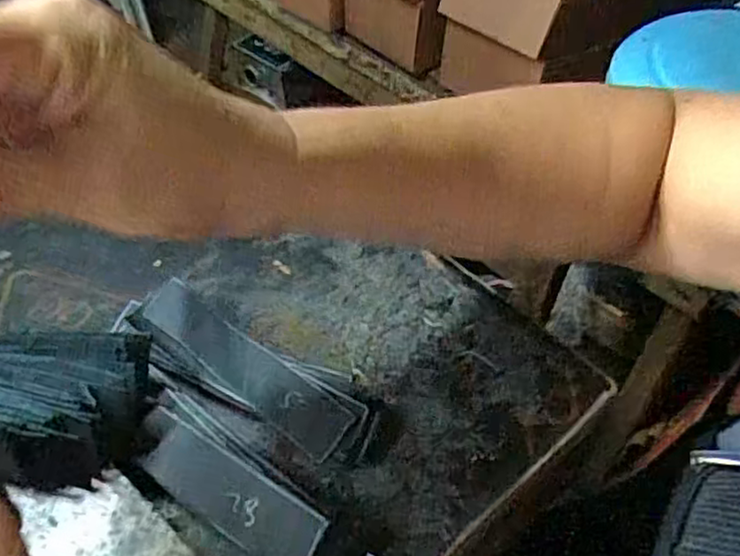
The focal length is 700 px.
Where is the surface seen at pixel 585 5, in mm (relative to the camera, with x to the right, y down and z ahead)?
(245, -310, 801)

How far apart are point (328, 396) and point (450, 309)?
88 millimetres

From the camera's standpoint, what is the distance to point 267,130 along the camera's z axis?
22.5 centimetres

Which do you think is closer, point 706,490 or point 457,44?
point 706,490

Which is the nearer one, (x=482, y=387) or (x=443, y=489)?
(x=443, y=489)

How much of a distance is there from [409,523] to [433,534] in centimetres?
1.1

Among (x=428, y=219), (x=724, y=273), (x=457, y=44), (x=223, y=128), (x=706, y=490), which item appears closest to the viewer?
(x=223, y=128)

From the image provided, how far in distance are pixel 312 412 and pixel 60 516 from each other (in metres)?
0.107

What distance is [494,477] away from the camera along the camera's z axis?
30.6cm

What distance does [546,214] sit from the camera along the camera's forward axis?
298 millimetres

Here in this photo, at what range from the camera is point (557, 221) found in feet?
0.988

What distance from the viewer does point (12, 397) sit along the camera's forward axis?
27.6cm

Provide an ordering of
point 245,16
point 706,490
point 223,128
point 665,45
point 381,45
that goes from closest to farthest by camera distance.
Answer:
point 223,128
point 706,490
point 665,45
point 381,45
point 245,16

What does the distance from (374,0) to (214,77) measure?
27.16 inches

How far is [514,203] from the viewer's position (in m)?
0.290

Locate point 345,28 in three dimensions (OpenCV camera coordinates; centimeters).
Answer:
(-3.8, -39.4, 111.2)

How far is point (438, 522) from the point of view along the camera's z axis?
0.289m

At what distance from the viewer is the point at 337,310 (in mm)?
369

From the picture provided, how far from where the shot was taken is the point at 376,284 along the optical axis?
381 millimetres

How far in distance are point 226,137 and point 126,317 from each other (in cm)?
15.7

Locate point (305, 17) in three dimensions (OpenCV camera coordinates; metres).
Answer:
(-0.107, -0.433, 1.169)

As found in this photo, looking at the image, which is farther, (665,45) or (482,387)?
(665,45)

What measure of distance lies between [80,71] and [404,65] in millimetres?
945
